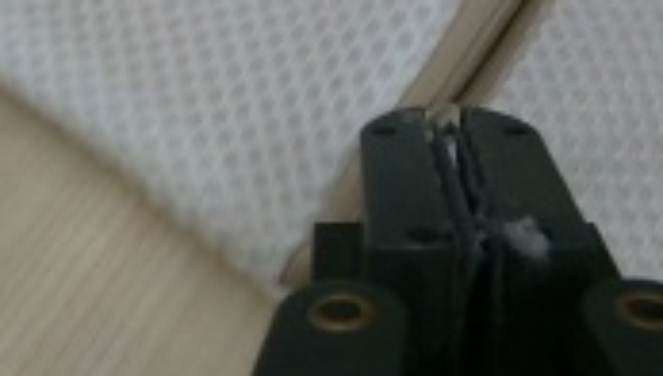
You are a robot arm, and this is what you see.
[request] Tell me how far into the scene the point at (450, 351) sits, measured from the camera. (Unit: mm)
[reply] Roughly 84 millimetres from the viewpoint.
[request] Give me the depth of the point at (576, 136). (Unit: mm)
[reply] The point at (576, 136) sits about 137 millimetres away.
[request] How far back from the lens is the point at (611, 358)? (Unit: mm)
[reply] It's about 65 millimetres away.
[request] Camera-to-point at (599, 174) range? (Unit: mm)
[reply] Estimated at 132 millimetres.
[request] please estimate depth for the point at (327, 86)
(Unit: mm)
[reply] Depth: 143 millimetres.
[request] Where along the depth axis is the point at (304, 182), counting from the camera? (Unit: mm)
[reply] 129 millimetres, roughly.
